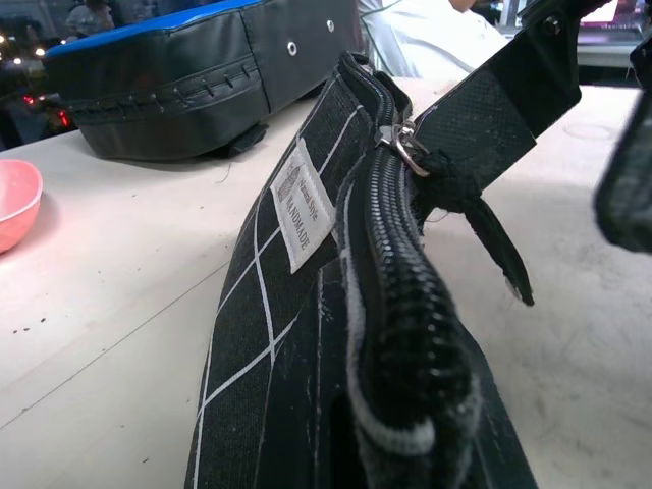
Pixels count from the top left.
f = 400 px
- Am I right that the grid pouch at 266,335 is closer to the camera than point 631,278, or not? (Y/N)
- Y
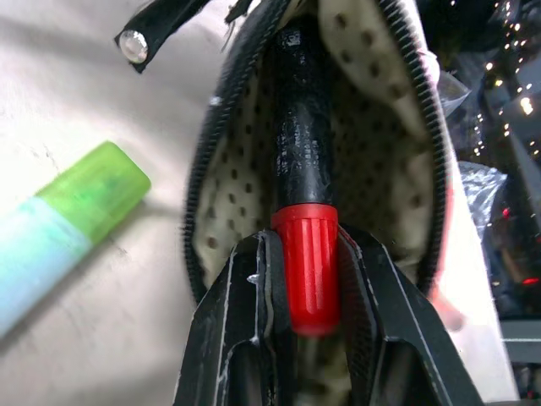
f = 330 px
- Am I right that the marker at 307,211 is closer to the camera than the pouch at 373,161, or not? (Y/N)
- Y
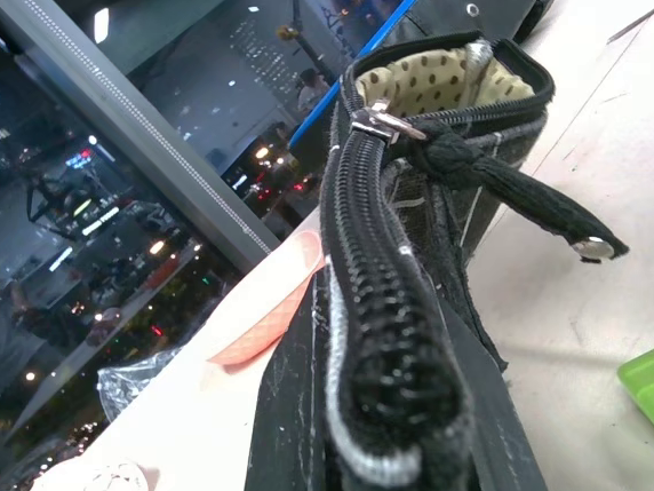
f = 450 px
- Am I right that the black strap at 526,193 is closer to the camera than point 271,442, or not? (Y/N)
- N
